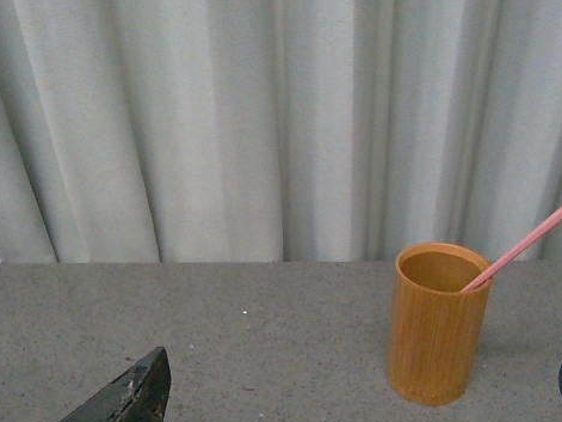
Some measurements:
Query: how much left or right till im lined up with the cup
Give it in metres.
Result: right: 0.089
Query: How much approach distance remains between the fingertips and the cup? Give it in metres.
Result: 0.231
